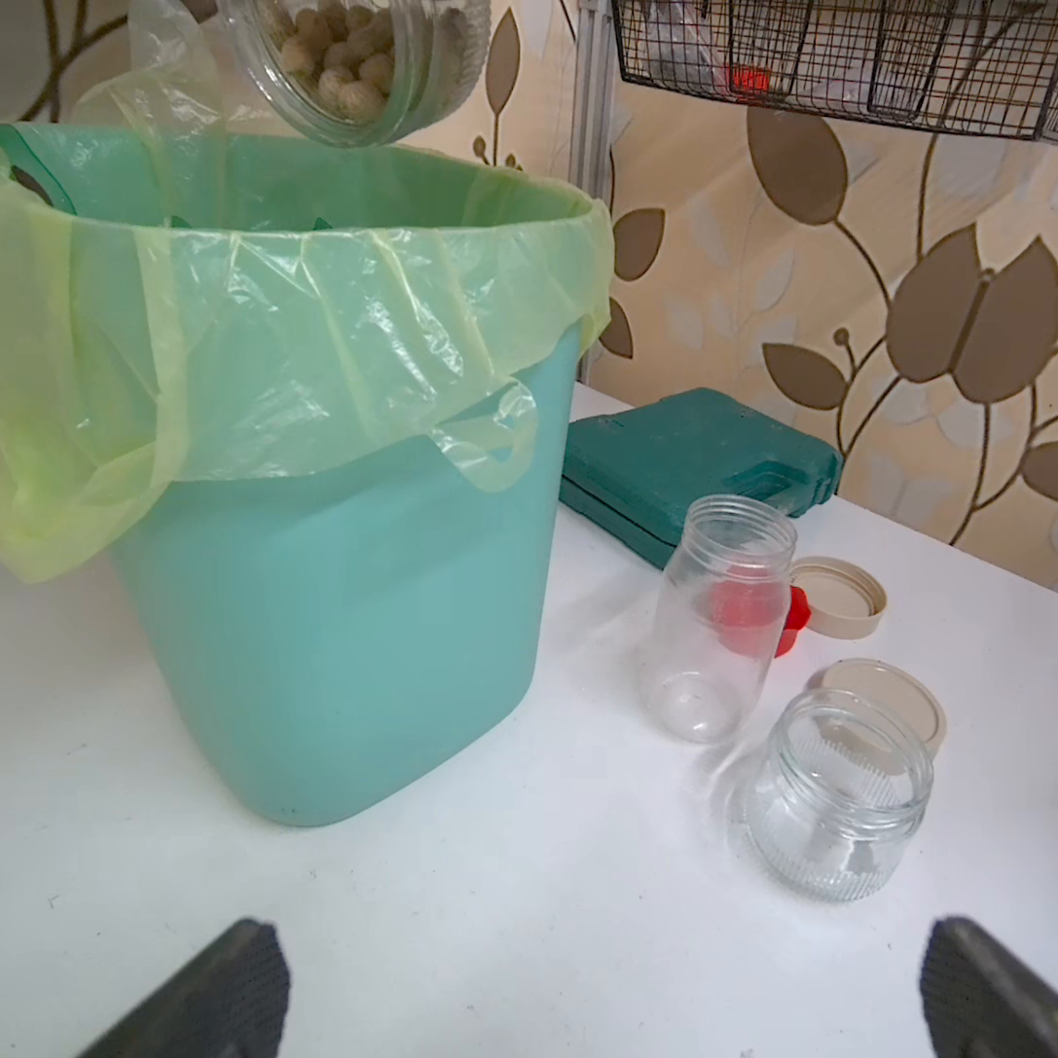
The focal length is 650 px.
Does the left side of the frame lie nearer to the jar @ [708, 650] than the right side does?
No.
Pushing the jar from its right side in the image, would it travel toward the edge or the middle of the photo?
The middle.
